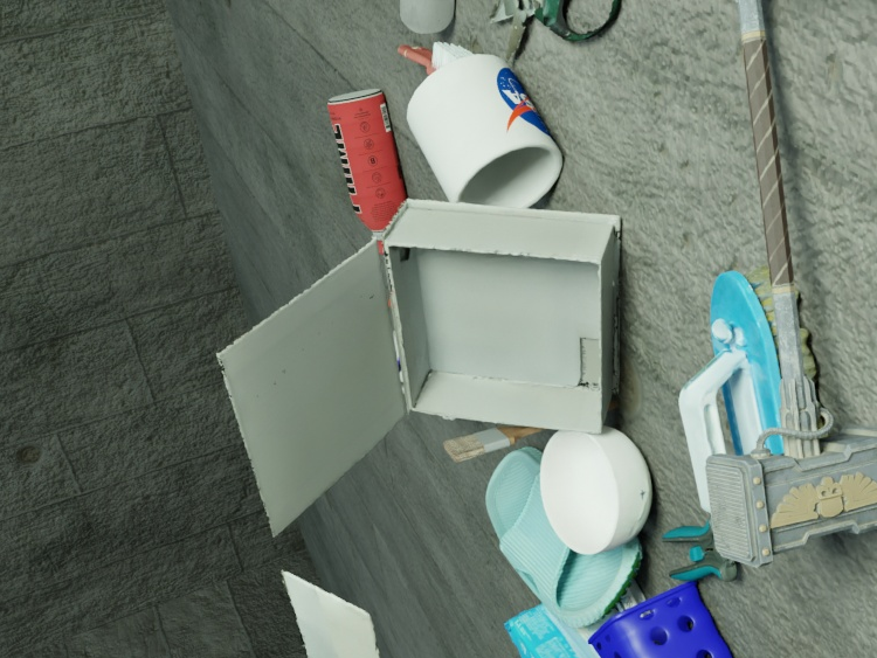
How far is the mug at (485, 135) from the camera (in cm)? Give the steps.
Opposite edges: (437, 42), (529, 208)
True size parallel to the image plane ~ 14.8 cm
Apparent size = sqrt((529 - 437)**2 + (208 - 42)**2) = 190 px
Focal length ~ 1070 px
Depth = focal length * true size / apparent size = 1070 * 14.8 / 190 = 83.3 cm
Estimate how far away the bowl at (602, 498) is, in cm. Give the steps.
Opposite edges: (595, 434), (595, 554)
True size parallel to the image plane ~ 9.8 cm
Apparent size = 554 - 434 = 120 px
Depth = focal length * true size / apparent size = 1070 * 9.8 / 120 = 87.4 cm
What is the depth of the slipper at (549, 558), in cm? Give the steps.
Opposite edges: (488, 481), (619, 601)
True size parallel to the image plane ~ 16.4 cm
Apparent size = sqrt((619 - 488)**2 + (601 - 481)**2) = 178 px
Depth = focal length * true size / apparent size = 1070 * 16.4 / 178 = 98.6 cm
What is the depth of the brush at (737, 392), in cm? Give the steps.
Opposite edges: (737, 271), (706, 512)
True size parallel to the image plane ~ 13.9 cm
Apparent size = sqrt((737 - 706)**2 + (512 - 271)**2) = 243 px
Depth = focal length * true size / apparent size = 1070 * 13.9 / 243 = 61.2 cm
